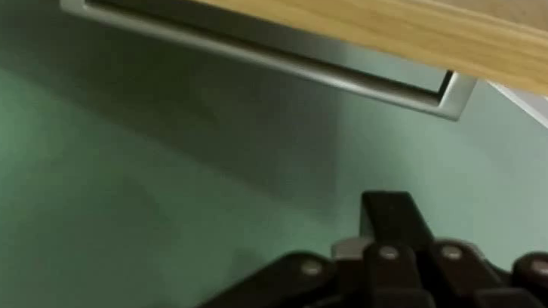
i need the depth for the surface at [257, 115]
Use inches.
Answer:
13.4
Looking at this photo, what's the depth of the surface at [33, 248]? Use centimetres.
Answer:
18.6
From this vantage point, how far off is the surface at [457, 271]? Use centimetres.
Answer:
11.9
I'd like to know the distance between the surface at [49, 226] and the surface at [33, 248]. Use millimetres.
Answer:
11
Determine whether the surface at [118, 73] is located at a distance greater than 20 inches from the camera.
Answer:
No
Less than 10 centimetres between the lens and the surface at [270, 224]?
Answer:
No
